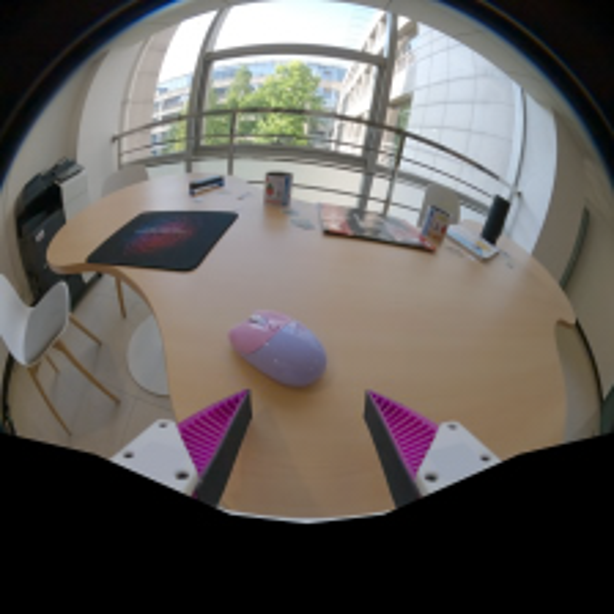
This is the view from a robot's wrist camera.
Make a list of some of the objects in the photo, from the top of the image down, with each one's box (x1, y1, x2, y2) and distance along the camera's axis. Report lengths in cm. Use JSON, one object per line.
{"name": "mug", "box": [263, 173, 293, 206], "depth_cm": 54.1}
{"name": "white chair", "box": [417, 184, 460, 228], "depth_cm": 133.0}
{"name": "black cylindrical speaker", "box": [482, 195, 510, 244], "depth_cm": 69.7}
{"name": "magazine", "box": [321, 203, 436, 252], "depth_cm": 53.0}
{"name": "mug", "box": [422, 206, 450, 241], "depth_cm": 54.3}
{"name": "black mouse pad", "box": [88, 211, 238, 271], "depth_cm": 39.0}
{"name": "magazine", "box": [447, 225, 499, 260], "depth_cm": 65.0}
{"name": "purple computer mouse", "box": [230, 310, 326, 386], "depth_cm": 20.9}

